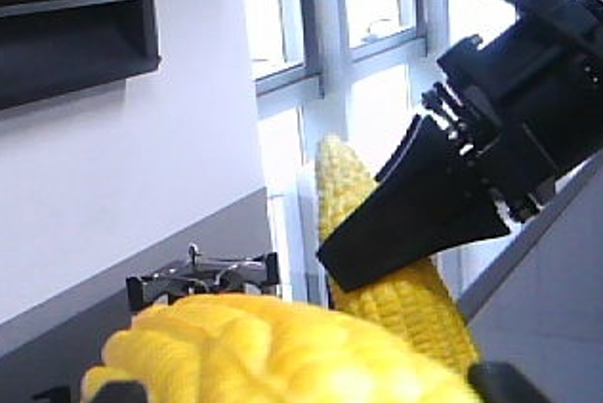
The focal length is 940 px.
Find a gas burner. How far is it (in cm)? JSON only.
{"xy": [199, 274], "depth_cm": 122.4}
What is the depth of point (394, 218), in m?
0.388
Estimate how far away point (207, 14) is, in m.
1.542
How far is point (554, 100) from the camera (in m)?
0.367
